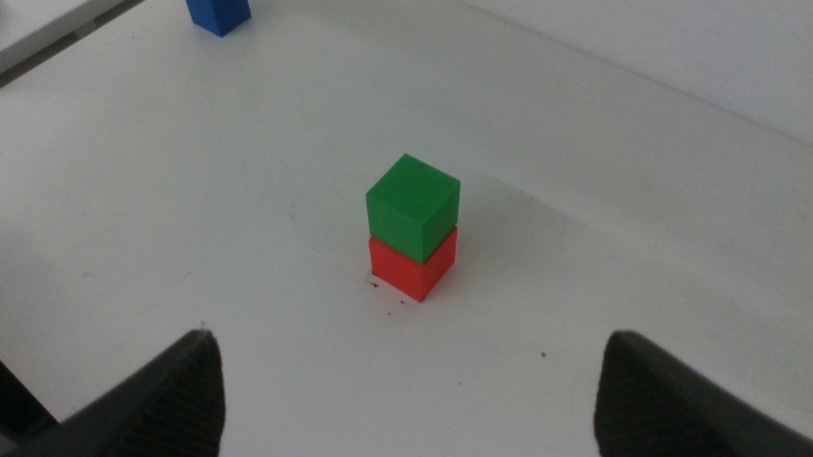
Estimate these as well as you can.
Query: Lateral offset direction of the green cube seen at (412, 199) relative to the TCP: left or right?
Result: The answer is right.
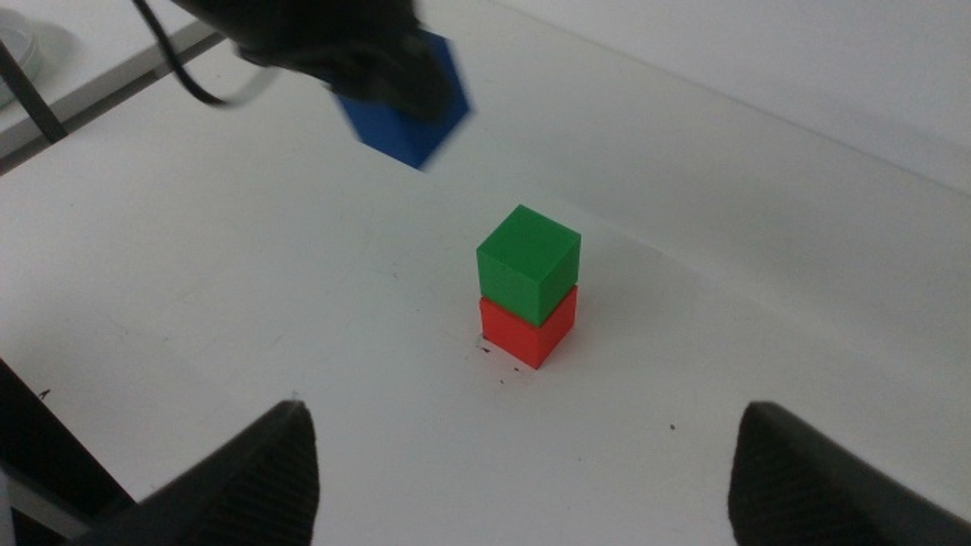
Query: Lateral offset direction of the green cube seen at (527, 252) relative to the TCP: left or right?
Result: The answer is right.
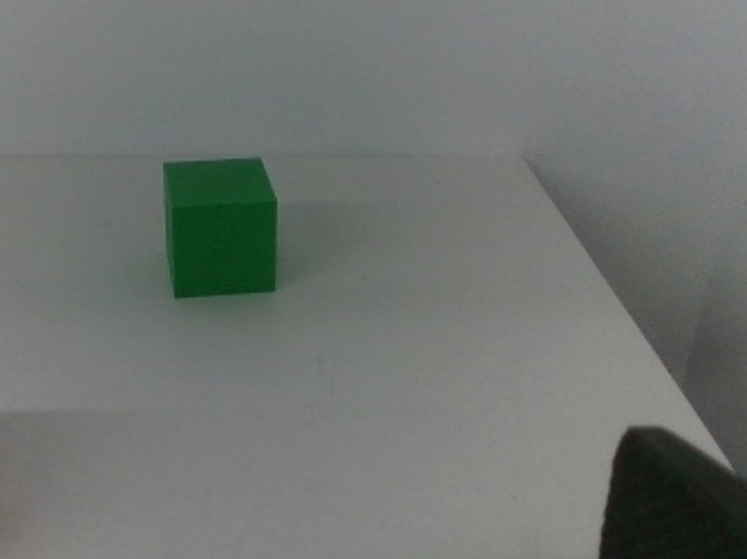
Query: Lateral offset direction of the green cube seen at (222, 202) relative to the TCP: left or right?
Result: The answer is left.
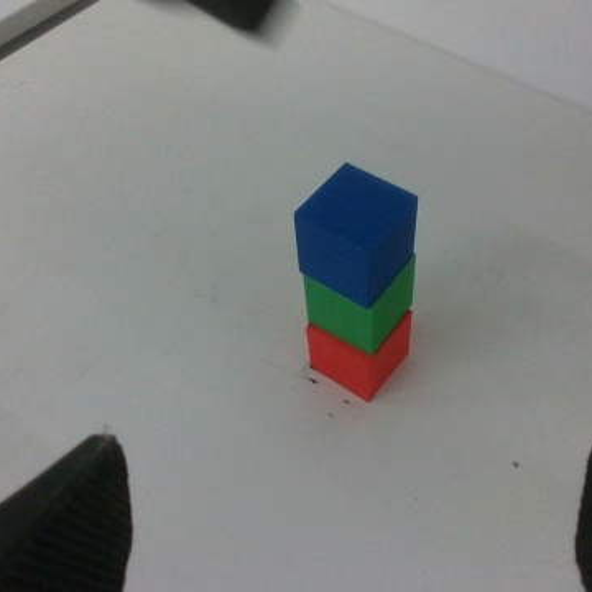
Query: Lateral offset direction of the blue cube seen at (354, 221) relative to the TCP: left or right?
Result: The answer is right.
